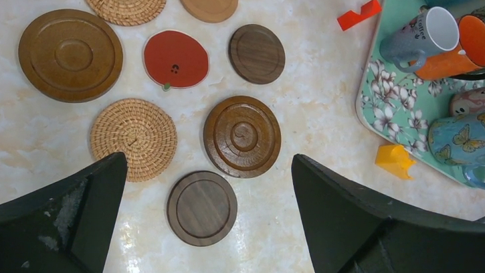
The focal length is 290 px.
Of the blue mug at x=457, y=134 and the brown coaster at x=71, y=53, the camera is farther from the blue mug.
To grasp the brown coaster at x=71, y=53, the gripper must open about 11.0 cm.
